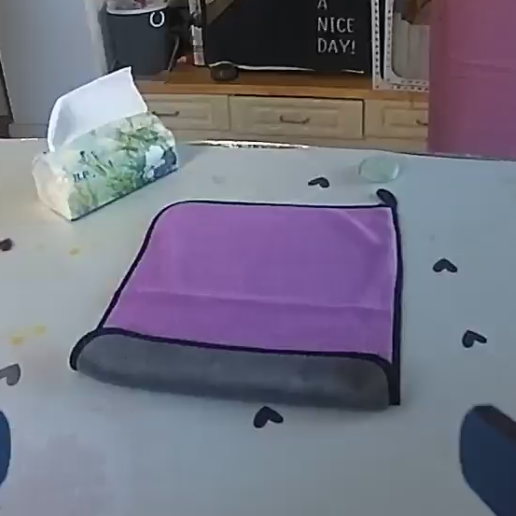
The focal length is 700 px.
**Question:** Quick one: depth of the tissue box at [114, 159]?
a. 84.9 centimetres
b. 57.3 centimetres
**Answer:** a.

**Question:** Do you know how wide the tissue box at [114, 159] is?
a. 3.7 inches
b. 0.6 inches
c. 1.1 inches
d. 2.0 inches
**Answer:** a.

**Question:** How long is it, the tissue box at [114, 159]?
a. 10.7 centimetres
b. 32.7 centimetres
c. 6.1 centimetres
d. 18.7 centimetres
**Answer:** d.

